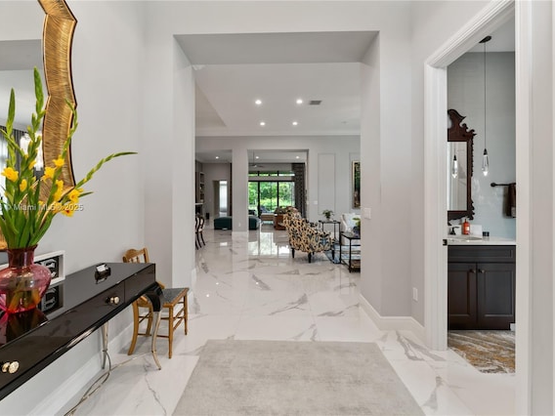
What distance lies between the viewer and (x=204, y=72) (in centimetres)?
475

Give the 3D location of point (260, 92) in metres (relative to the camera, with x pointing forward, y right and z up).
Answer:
(5.78, -0.35, 2.34)

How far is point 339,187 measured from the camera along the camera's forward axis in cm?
950

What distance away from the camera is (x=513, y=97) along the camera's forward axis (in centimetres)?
349

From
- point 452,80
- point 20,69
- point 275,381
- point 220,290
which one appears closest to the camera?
point 20,69

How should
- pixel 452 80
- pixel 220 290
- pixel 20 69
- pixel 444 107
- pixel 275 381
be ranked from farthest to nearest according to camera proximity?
pixel 220 290 → pixel 452 80 → pixel 444 107 → pixel 275 381 → pixel 20 69

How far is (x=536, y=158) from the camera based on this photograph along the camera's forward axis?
1487mm

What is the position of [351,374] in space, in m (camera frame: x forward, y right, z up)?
(2.16, 0.55, -1.25)

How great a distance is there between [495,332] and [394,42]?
3047 mm

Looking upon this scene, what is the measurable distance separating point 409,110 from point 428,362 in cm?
228

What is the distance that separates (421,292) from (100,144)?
3057 mm

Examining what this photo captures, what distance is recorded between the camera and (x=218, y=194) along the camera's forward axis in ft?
52.5

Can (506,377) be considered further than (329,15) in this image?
No

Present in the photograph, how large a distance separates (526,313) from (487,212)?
95.0 inches

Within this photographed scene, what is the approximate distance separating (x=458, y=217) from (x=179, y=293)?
10.7 feet

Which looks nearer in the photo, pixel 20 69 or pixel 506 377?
pixel 20 69

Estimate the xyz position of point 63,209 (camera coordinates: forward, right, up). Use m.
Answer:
(1.44, -1.10, -0.01)

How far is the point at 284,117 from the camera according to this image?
775 centimetres

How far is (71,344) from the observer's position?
1256mm

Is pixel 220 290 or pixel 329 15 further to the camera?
pixel 220 290

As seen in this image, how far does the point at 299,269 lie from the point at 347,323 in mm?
2336

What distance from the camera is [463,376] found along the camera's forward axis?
7.12 ft

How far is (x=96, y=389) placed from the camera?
190cm
